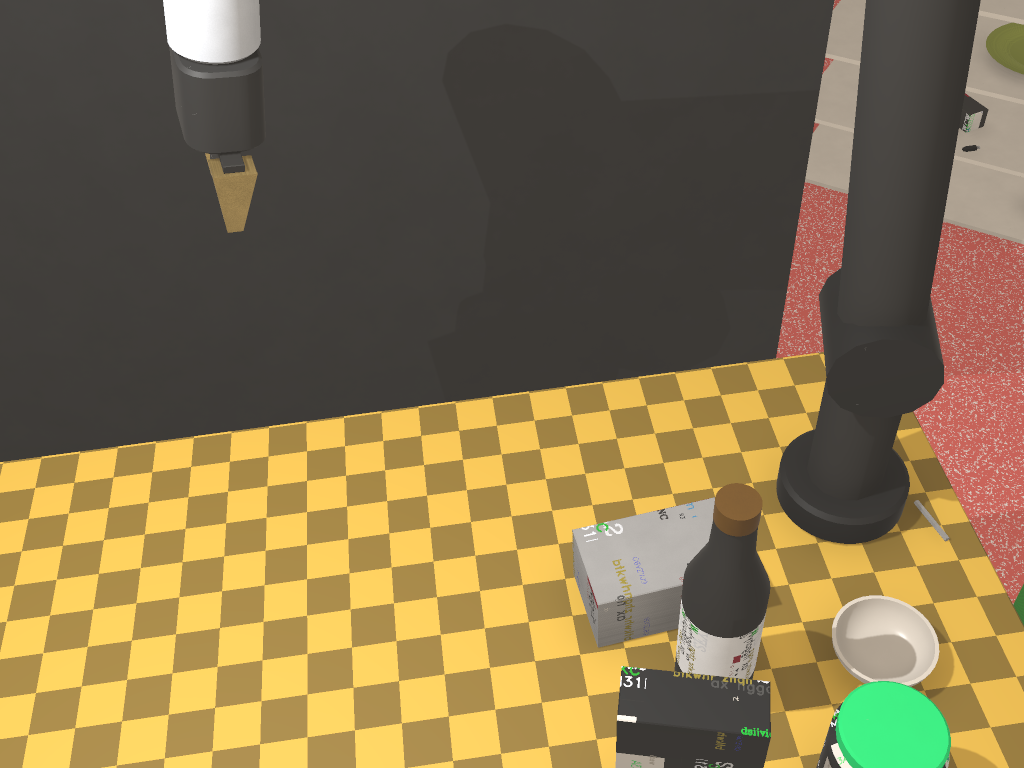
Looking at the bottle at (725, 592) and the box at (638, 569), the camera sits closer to the bottle.
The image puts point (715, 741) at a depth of 69.5 centimeters.
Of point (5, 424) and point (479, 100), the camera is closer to point (479, 100).
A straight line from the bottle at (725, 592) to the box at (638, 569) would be 13.6 centimeters long.
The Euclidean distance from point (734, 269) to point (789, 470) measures 47.8 centimeters.
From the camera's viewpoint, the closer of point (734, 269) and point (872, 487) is point (872, 487).
